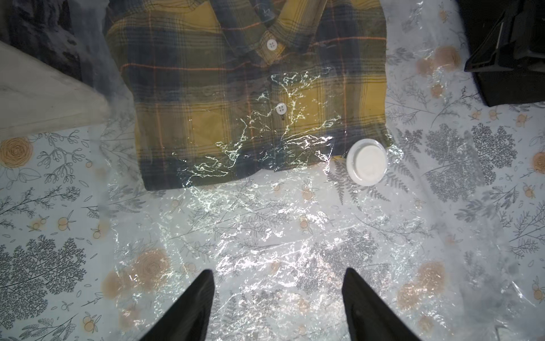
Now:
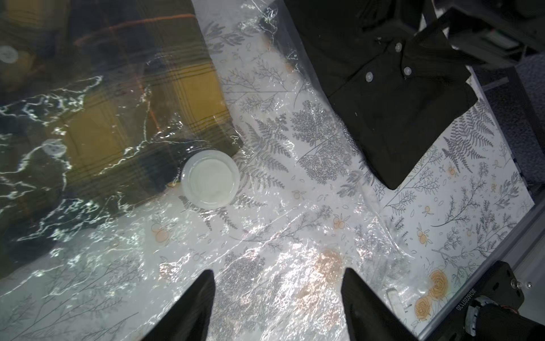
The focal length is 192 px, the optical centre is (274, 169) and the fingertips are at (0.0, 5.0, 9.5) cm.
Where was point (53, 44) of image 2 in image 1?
[306, 43]
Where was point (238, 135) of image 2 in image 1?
[390, 135]
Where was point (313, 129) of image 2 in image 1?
[444, 150]
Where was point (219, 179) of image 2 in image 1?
[376, 164]
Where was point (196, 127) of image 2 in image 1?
[365, 120]
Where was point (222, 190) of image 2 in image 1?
[375, 173]
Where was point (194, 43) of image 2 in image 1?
[381, 59]
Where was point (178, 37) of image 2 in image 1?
[373, 53]
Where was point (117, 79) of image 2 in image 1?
[333, 74]
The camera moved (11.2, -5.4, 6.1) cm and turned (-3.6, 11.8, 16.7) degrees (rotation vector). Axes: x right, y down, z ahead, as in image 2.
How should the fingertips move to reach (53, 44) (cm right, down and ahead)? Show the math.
Match in image 1: (306, 43)
Lens distortion: small
Without the rotation = (306, 43) rotated by (3.6, -11.8, -16.7) degrees = (226, 26)
Disparity in x = 226 - 53 = 173 px
Pixels from centre = 226 - 274 = -48 px
Depth = (focal length × move right - pixels from centre × move ahead) / disparity = (192 × 11.2 - (-48) × 6.1) / 173 = (2150.4 - (-292.8)) / 173 = 2443.2 / 173 = 14.1 cm
Right of the camera ≈ -16.4 cm
Down from the camera ≈ -8.6 cm
Offset = (right, down, depth) - fingertips = (-16.4, -8.6, 14.1) - (0.0, 5.0, 9.5) = (-16.4, -13.6, 4.6) cm
Would closing now pinch that exact spot? no
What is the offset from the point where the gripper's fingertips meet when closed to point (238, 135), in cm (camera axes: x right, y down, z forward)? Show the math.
Match in image 1: (390, 135)
Lens distortion: small
Without the rotation = (390, 135) rotated by (3.6, -11.8, -16.7) degrees = (329, 102)
Disparity in x = 329 - 238 = 91 px
Pixels from centre = 329 - 274 = 55 px
Depth = (focal length × move right - pixels from centre × move ahead) / disparity = (192 × 11.2 - 55 × 6.1) / 91 = (2150.4 - 335.5) / 91 = 1814.9 / 91 = 19.9 cm
Right of the camera ≈ -3.8 cm
Down from the camera ≈ -3.3 cm
Offset = (right, down, depth) - fingertips = (-3.8, -3.3, 19.9) - (0.0, 5.0, 9.5) = (-3.8, -8.3, 10.4) cm
Would closing now pinch that exact spot? no
